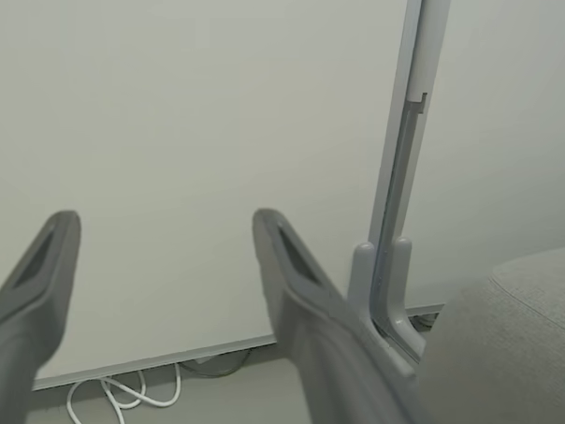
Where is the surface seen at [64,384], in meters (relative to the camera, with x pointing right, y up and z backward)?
(-0.346, -0.280, -0.692)

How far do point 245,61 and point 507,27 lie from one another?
0.46 metres

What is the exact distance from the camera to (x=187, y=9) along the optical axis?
572 millimetres

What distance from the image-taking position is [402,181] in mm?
856

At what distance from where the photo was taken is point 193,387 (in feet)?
2.68

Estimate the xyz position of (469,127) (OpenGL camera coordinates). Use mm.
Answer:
(318, 148, -874)

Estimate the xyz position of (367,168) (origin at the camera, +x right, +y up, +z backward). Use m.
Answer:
(0.137, 0.074, -0.808)

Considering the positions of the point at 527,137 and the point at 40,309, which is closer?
the point at 40,309

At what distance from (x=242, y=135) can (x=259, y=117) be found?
36mm

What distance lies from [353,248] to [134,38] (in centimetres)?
52.2

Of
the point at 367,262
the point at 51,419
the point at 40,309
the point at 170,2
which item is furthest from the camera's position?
the point at 367,262

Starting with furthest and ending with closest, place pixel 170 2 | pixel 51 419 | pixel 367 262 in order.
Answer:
pixel 367 262, pixel 51 419, pixel 170 2

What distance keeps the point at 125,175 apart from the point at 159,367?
41.2 cm

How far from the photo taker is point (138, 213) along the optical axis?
0.65 m

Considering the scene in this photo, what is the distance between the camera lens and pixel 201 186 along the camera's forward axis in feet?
2.22

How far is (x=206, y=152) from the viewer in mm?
661

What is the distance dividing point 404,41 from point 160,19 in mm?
386

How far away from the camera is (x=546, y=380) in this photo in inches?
19.97

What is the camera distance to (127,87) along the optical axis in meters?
0.57

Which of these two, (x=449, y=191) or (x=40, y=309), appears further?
(x=449, y=191)

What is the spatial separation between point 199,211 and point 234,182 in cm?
6.9

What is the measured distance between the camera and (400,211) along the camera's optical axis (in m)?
0.88

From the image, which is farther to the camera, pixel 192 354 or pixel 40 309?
pixel 192 354
